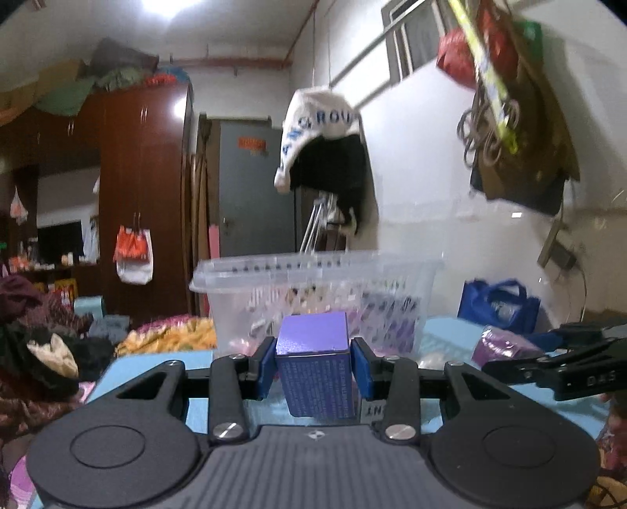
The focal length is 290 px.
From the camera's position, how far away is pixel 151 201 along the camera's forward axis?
2.117 m

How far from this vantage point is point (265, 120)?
274.1cm

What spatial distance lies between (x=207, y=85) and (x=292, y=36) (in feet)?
3.523

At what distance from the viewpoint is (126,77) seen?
178.2 centimetres

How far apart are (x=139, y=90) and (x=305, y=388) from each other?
2907 mm

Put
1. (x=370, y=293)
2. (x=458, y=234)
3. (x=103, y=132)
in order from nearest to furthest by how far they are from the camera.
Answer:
(x=370, y=293) → (x=458, y=234) → (x=103, y=132)

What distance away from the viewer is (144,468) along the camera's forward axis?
0.043 metres

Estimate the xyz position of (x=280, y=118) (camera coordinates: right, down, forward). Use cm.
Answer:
(-36.3, -173.8, 284.6)

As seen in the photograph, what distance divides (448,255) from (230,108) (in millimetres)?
2788

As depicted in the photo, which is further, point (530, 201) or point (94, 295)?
point (94, 295)

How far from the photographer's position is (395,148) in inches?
48.71

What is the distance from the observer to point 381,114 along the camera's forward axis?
1.298 meters

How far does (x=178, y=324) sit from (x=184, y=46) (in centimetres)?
303.5

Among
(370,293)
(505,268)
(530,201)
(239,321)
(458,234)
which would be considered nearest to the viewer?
(239,321)

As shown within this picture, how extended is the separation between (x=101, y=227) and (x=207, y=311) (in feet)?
4.072

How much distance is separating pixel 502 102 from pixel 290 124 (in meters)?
1.125

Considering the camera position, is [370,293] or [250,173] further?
[250,173]

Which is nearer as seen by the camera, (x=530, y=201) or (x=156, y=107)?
(x=530, y=201)

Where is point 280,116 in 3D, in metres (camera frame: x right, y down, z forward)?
(-0.359, -1.763, 2.843)

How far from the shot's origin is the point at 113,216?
2019 millimetres

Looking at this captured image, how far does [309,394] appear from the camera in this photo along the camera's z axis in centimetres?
13.5

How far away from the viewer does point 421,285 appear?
12.60 inches

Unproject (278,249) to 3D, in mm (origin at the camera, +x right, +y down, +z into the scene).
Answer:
(-343, -283, 2868)
